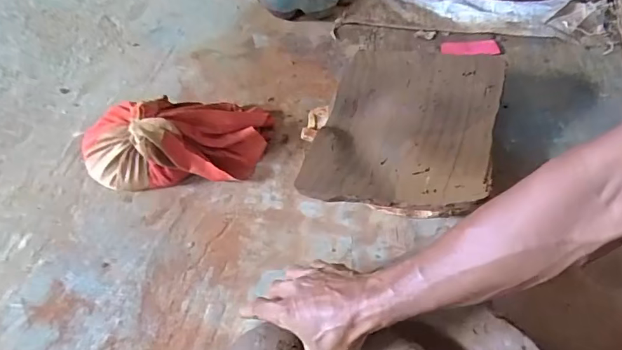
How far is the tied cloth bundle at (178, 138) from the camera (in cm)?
69.3
